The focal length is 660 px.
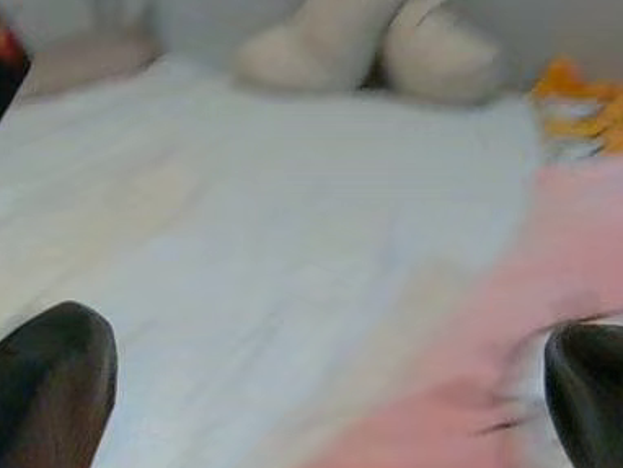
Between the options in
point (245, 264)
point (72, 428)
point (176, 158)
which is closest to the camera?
point (72, 428)

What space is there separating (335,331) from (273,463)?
0.155 meters

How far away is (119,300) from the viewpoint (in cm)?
50.0

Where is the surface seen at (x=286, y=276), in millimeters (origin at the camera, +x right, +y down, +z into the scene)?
(-22, 37, 571)

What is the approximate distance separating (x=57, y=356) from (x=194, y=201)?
659 millimetres

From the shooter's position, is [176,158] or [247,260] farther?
[176,158]

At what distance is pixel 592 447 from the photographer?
0.091 meters

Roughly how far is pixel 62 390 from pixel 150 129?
91.5 centimetres

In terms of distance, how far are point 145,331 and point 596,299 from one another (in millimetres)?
292

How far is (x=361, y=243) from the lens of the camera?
659mm

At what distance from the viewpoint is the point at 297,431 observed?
1.264ft

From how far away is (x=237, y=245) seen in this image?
2.042ft

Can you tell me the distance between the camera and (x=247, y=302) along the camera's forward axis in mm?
520

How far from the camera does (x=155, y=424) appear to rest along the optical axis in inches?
14.66

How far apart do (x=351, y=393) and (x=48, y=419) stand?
369 mm

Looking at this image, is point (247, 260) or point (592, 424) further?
point (247, 260)

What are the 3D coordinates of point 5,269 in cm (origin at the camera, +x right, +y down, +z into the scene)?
(-24.8, 2.9, 52.7)

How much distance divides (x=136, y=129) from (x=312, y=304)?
52.6 cm

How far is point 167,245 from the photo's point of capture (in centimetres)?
60.5

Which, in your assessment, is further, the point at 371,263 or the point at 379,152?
the point at 379,152

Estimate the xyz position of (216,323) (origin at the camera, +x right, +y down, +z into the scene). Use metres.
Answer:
(-0.071, 0.067, 0.486)

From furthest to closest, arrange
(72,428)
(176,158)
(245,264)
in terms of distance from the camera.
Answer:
(176,158) > (245,264) > (72,428)

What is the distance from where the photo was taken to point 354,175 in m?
0.857
